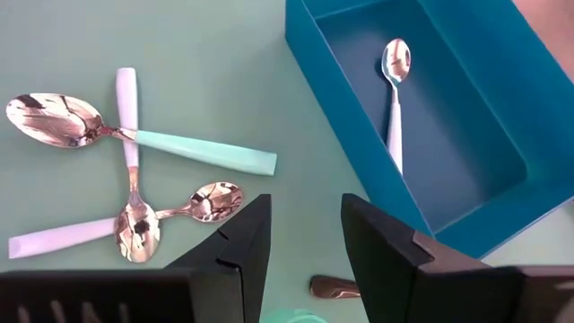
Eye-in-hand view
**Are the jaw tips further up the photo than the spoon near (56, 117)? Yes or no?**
no

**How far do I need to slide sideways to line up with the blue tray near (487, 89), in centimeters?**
right: 19.3 centimeters

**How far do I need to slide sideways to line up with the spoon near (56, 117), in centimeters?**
left: 17.4 centimeters

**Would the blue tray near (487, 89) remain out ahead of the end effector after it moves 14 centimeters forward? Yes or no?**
yes

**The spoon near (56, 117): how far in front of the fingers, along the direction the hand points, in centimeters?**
10.8 centimeters

